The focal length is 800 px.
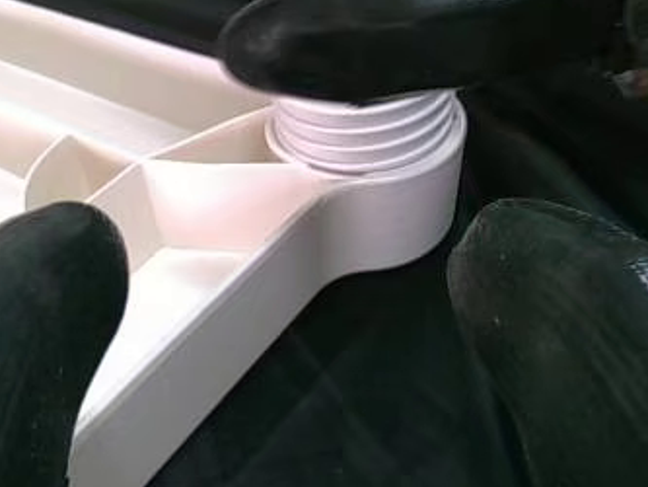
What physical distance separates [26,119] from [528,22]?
161 millimetres

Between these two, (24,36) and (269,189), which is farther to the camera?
(24,36)

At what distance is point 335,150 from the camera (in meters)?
0.202

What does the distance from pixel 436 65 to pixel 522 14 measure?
0.017 meters

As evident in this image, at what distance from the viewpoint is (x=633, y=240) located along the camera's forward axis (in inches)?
3.20

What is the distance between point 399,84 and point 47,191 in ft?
0.378

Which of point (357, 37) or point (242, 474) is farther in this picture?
point (242, 474)

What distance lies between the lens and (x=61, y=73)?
300mm

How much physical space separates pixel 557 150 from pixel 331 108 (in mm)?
96

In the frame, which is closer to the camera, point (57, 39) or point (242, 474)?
point (242, 474)

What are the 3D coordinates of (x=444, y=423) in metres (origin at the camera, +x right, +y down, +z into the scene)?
(0.028, 0.042, 0.195)

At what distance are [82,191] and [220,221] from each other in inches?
1.77

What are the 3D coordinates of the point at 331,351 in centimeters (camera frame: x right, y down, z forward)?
(0.1, 2.8, 21.3)

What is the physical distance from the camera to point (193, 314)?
174 millimetres

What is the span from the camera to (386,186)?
0.678ft

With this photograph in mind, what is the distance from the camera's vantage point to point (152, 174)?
21.4cm

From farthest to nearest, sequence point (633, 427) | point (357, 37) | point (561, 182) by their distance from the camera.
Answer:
point (561, 182) → point (357, 37) → point (633, 427)

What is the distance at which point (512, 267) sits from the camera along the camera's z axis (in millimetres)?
89

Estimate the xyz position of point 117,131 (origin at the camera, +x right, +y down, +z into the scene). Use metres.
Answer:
(-0.076, -0.041, 0.286)

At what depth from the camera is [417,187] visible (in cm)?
21.1

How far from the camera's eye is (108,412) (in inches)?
6.31

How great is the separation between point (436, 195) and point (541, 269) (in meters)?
0.137

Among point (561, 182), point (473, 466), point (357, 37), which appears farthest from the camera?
point (561, 182)
